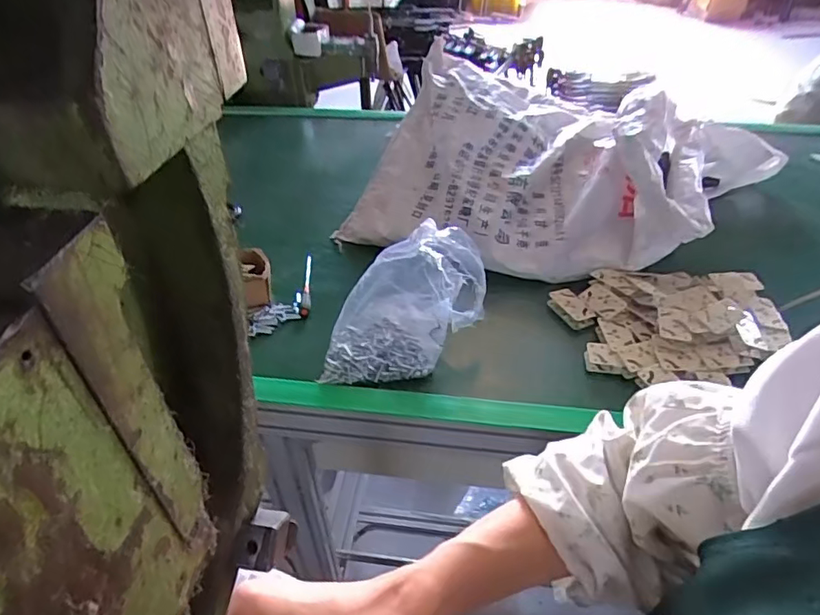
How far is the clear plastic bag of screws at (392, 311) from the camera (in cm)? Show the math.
Edges: (462, 229), (321, 383)
Physical size ≈ 30.0 cm
Apparent size = √((462 − 321)² + (383 − 229)²) = 209 px
Focal length ≈ 530 px
Distance = focal length × physical size ÷ apparent size = 530 × 30.0 ÷ 209 = 76.1 cm
